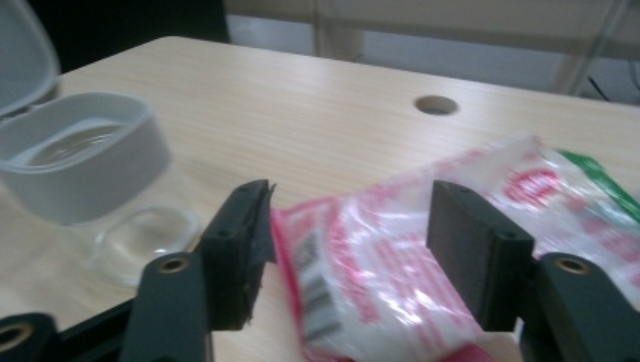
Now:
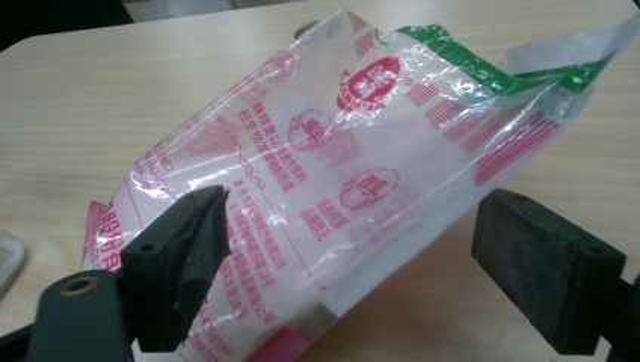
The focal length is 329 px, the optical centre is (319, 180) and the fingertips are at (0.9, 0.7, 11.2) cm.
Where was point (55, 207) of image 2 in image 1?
[215, 194]
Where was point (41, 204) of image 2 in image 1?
[203, 188]
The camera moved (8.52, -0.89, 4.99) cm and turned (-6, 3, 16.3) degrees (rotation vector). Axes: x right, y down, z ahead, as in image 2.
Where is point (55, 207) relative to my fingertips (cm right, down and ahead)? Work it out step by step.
In image 1: (215, 194)
Lens distortion: small
Corrected for the turn = (215, 194) rotated by (6, -3, -16.3) degrees = (200, 191)
Parallax in x = 200 - 55 = 145 px
Pixels from centre = 200 - 319 = -119 px
Depth = (focal length × move right - pixels from centre × move ahead) / parallax = (329 × 8.52 - (-119) × 4.99) / 145 = (2803.08 - (-593.81)) / 145 = 3396.89 / 145 = 23.4 cm
Right of the camera ≈ -19.0 cm
Down from the camera ≈ 1.9 cm
From the fingertips = (right, down, depth) - fingertips = (-19.0, 1.9, 23.4) - (0.9, 0.7, 11.2) = (-19.9, 1.2, 12.2) cm
If I closed now, would that point be between the fingertips? no
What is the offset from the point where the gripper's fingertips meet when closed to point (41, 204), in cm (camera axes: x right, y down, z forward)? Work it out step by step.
In image 1: (203, 188)
Lens distortion: small
Corrected for the turn = (203, 188) rotated by (6, -3, -16.3) degrees = (186, 189)
Parallax in x = 186 - 41 = 145 px
Pixels from centre = 186 - 319 = -133 px
Depth = (focal length × move right - pixels from centre × move ahead) / parallax = (329 × 8.52 - (-133) × 4.99) / 145 = (2803.08 - (-663.67)) / 145 = 3466.75 / 145 = 23.9 cm
Right of the camera ≈ -20.4 cm
Down from the camera ≈ 1.7 cm
From the fingertips = (right, down, depth) - fingertips = (-20.4, 1.7, 23.9) - (0.9, 0.7, 11.2) = (-21.3, 1.0, 12.7) cm
If I closed now, would that point be between the fingertips? no
